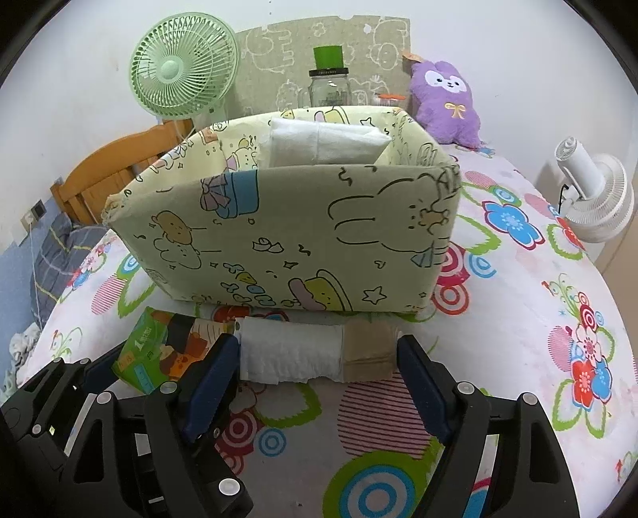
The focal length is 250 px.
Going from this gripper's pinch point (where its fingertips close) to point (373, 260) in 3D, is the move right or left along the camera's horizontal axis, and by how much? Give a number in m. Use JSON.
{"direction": "right", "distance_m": 0.026}

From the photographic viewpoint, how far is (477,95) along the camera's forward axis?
14.96 inches

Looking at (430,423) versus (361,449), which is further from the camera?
(361,449)

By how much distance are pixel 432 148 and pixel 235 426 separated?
179 millimetres

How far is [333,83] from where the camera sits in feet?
1.088

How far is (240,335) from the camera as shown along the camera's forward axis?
0.386ft

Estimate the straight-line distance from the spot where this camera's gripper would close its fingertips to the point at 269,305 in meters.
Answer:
0.043

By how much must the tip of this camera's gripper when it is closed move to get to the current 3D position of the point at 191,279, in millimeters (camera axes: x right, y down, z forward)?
(-81, -33, 13)

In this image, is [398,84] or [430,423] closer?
[430,423]

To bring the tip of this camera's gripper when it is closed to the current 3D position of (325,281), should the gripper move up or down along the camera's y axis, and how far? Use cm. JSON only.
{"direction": "up", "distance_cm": 3.2}

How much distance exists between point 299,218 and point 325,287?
0.150 feet

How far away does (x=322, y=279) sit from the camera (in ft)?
0.422

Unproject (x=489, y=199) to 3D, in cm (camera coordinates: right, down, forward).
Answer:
(20.8, -8.9, 23.4)

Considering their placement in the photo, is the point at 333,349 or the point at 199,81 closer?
the point at 333,349

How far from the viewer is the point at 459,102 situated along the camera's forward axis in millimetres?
321

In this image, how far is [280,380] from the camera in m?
0.119

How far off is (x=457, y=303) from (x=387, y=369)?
74 mm

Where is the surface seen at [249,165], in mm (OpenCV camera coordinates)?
(-70, -111, 230)

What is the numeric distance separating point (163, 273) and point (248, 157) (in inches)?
5.85

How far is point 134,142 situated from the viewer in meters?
0.507

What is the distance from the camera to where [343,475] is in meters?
0.090

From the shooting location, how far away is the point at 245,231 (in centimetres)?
10.9

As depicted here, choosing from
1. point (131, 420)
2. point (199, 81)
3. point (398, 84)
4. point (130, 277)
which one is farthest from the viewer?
point (398, 84)

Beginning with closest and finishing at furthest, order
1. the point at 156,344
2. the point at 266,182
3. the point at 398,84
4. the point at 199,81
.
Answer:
the point at 266,182 < the point at 156,344 < the point at 199,81 < the point at 398,84

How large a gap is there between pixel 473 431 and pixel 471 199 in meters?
0.263

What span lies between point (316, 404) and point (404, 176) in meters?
0.117

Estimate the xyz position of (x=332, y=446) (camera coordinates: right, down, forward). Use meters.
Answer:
(0.008, 0.088, 0.102)
